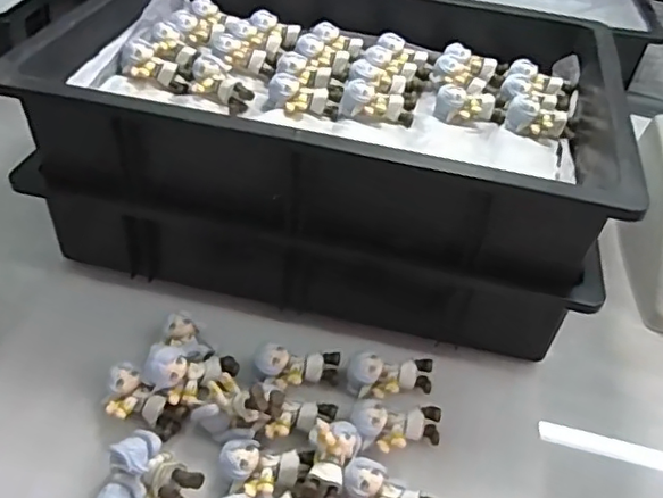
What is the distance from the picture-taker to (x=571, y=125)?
578 mm

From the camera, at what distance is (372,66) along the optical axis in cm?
60.2

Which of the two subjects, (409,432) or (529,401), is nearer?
(409,432)

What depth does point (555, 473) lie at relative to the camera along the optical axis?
0.456 metres

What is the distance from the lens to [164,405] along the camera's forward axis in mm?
458

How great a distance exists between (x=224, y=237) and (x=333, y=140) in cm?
16.0

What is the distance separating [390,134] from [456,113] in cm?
6.4

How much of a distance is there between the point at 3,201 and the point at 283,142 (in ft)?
1.114

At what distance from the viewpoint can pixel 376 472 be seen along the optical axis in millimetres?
424

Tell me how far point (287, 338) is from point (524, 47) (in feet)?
1.249

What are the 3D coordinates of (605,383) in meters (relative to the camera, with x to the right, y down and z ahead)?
(0.217, 0.107, 0.522)

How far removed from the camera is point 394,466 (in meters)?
0.445

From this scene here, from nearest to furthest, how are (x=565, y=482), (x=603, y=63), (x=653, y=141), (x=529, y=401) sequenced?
1. (x=565, y=482)
2. (x=529, y=401)
3. (x=603, y=63)
4. (x=653, y=141)

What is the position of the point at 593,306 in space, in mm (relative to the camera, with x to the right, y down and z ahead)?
(185, 41, 465)

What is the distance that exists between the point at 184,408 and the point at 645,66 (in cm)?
78.9

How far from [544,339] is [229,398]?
0.244m

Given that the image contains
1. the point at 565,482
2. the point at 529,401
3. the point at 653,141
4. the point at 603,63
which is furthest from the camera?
the point at 653,141

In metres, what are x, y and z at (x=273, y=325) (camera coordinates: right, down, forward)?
(-0.047, 0.062, 0.545)

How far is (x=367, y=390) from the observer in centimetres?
48.5

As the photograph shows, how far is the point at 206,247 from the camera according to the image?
1.846 feet

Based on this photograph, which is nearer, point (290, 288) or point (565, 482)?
point (565, 482)

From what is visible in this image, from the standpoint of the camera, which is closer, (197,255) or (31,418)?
(31,418)

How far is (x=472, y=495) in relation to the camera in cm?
44.3
